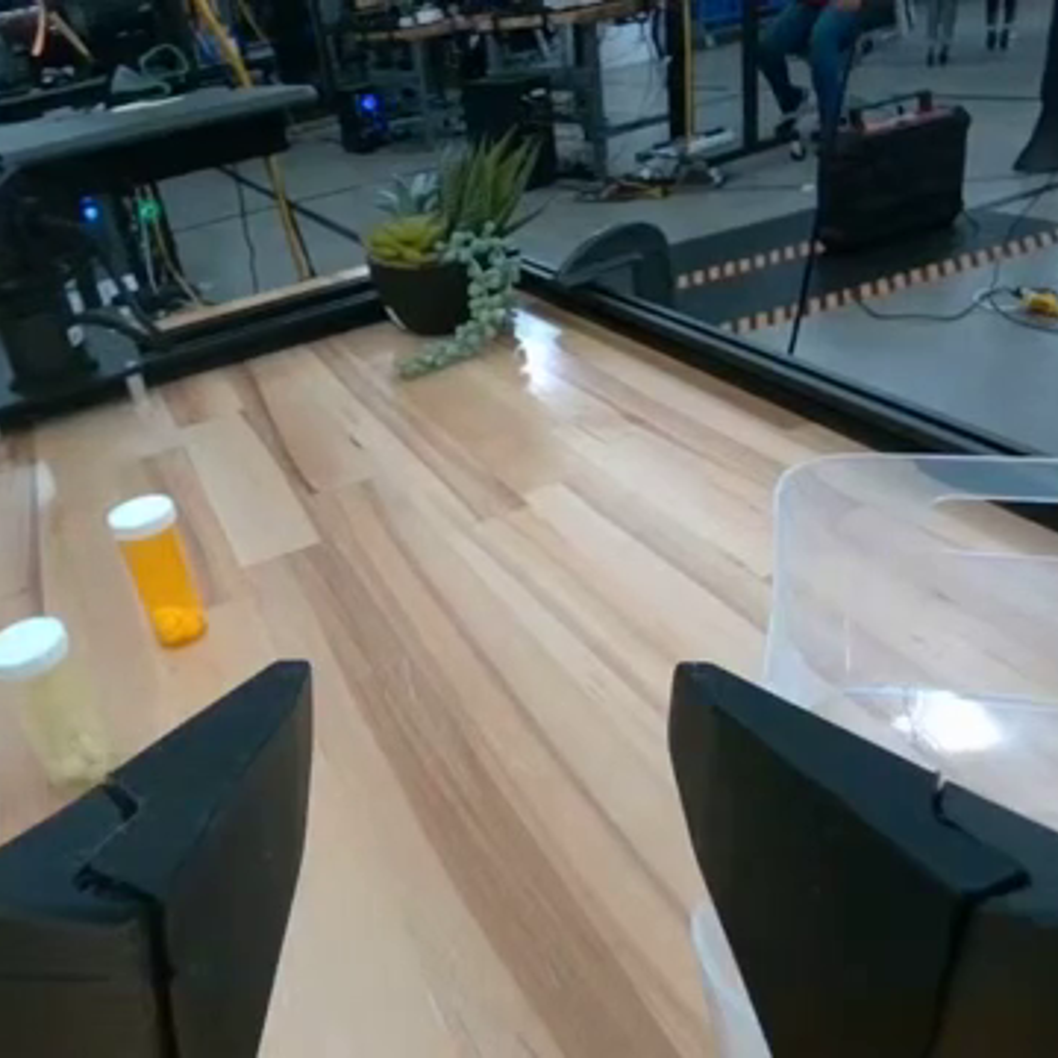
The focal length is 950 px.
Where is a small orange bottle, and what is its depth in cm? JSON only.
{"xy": [142, 524], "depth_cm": 37.4}
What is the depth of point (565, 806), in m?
0.287
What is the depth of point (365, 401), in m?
0.613
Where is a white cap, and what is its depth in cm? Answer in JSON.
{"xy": [24, 648], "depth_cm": 30.4}
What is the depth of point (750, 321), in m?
2.949
